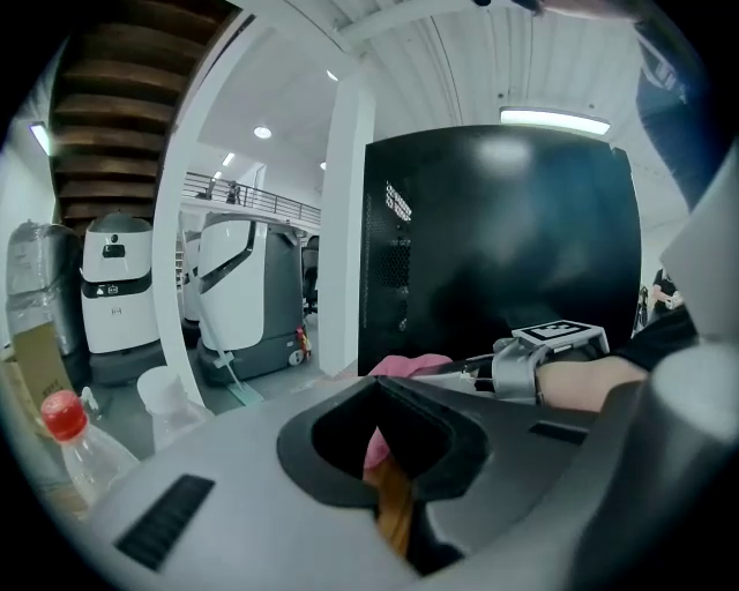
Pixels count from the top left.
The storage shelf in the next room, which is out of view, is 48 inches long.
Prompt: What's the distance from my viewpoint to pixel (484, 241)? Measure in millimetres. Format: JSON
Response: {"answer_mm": 169}

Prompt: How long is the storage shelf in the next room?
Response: The storage shelf in the next room is 48 inches long.

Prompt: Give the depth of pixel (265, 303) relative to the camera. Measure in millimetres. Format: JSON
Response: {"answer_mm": 1001}

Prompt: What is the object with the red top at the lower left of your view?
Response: It is a clear plastic bottle with a red cap.

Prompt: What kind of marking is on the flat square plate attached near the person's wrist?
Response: It has a black-and-white square marker pattern, like a fiducial tag.

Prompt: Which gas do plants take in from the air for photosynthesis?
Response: Plants take in carbon dioxide for photosynthesis.

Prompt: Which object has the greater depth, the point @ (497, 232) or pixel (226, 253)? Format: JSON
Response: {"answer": "pixel (226, 253)"}

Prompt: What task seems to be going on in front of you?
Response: Handling an object with a hand-held gripper

